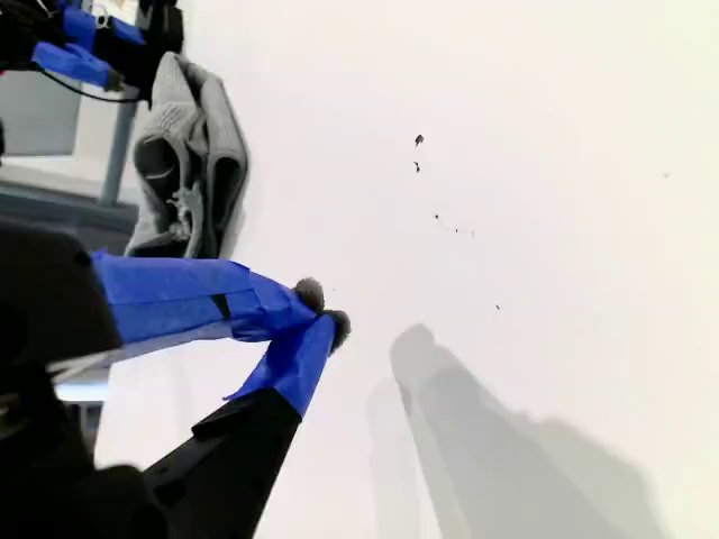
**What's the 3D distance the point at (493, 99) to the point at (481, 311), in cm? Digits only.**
5.9

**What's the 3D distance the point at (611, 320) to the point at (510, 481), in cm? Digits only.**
4.7

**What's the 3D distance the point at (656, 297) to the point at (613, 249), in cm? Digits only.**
1.3

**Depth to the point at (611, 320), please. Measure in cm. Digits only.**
10.7

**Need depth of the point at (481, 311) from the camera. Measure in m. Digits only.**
0.137

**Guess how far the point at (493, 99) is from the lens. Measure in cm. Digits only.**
14.2

